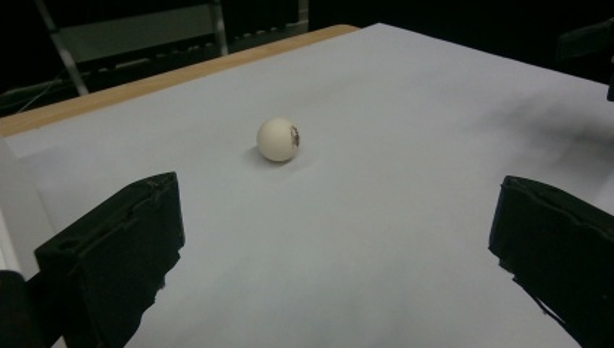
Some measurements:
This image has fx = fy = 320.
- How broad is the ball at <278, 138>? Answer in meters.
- In reality, the ball at <278, 138> is 0.037 meters wide.
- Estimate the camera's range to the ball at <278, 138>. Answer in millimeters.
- From where the picture was taken, the ball at <278, 138> is about 274 millimeters away.
